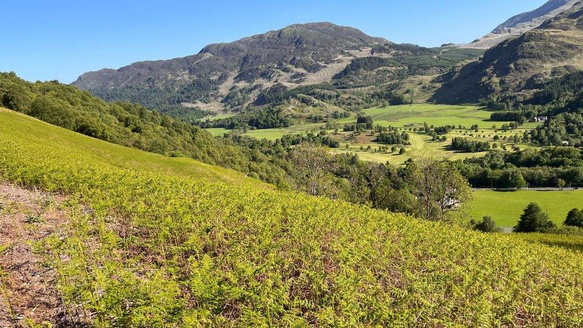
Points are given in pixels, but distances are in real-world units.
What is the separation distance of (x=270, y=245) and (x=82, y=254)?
8.22 m

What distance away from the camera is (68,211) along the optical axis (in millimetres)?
19453

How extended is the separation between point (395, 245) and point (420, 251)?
61.2 inches

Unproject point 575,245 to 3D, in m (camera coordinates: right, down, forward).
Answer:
(40.43, 11.65, 45.09)

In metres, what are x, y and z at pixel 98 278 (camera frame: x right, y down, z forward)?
(-6.23, 3.70, 10.21)

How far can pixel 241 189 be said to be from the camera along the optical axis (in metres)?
30.8

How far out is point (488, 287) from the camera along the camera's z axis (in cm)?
1384

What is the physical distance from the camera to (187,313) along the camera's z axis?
923 centimetres

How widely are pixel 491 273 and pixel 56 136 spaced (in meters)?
69.9

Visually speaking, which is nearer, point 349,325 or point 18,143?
point 349,325

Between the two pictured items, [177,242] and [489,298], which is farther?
[177,242]

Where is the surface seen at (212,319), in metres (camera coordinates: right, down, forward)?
(-2.81, 5.54, 11.26)

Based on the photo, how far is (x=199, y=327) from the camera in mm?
9570

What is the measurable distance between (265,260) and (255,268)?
208cm

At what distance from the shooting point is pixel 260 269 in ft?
41.0

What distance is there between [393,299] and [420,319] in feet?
4.68

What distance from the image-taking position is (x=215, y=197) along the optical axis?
81.8 feet

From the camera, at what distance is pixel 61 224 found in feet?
55.6

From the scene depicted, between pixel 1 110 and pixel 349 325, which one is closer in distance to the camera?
pixel 349 325

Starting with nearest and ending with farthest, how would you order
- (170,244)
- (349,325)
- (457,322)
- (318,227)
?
(349,325)
(457,322)
(170,244)
(318,227)

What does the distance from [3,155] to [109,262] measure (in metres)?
26.5

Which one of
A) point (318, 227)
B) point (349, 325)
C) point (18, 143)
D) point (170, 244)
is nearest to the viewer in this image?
point (349, 325)

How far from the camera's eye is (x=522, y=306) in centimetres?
1412
